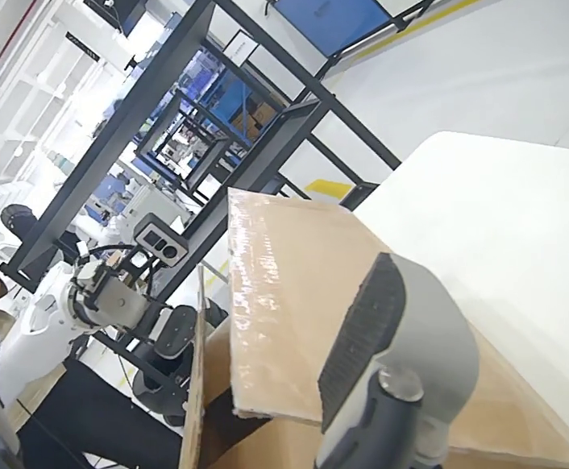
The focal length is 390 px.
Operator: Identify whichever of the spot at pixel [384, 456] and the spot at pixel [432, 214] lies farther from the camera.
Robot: the spot at pixel [432, 214]
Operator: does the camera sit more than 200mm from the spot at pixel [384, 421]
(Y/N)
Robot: N
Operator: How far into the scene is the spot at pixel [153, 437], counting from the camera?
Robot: around 872mm
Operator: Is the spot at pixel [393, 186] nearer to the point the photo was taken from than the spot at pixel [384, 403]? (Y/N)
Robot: N
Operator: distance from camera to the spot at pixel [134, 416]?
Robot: around 872mm
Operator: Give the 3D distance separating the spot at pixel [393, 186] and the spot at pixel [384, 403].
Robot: around 697mm
